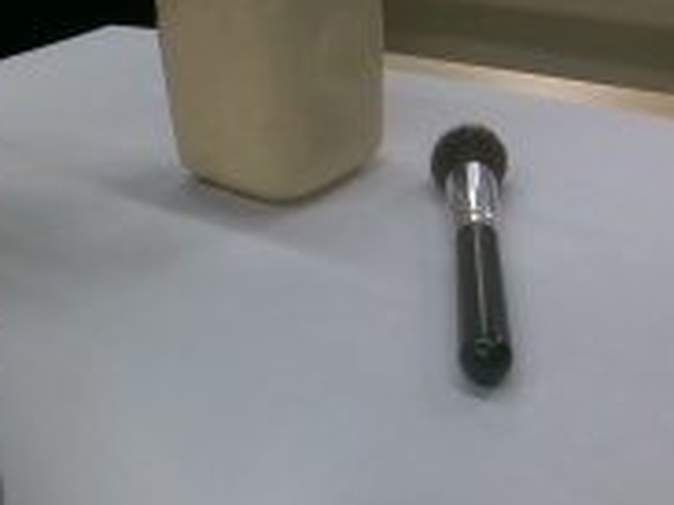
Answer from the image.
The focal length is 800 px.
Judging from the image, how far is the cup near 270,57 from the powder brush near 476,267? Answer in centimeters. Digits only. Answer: 12.3
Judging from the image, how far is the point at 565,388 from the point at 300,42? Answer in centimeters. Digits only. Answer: 17.4
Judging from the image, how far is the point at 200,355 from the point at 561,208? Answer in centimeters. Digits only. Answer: 17.2
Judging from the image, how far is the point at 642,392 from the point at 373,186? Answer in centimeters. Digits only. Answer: 17.3
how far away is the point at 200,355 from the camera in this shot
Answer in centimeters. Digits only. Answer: 26.6
